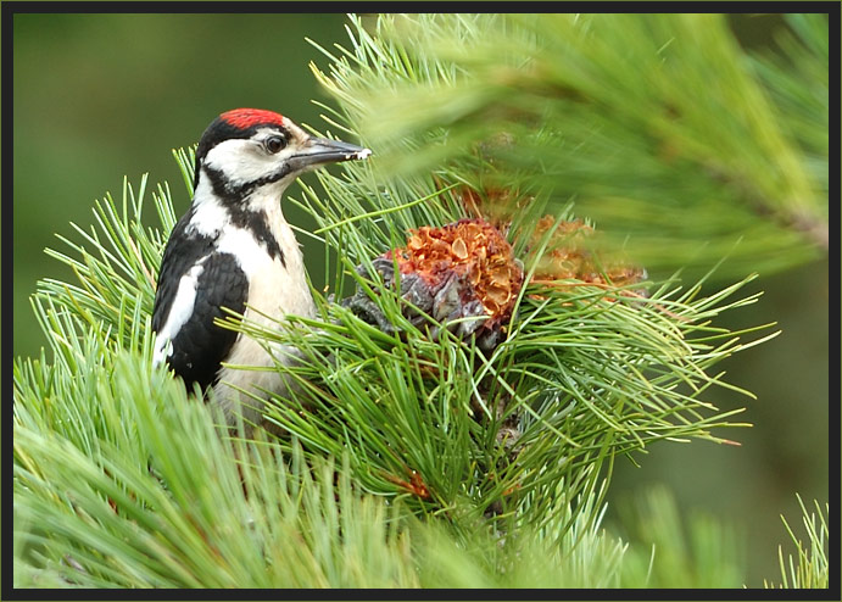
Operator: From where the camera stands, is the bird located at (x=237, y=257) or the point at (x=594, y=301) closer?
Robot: point at (x=594, y=301)
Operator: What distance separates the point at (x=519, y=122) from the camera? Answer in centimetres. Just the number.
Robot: 39.0
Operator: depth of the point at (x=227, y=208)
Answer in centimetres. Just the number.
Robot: 66.0
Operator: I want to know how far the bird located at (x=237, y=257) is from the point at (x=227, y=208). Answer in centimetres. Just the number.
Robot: 3.3
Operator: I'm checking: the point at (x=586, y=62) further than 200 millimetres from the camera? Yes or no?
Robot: yes
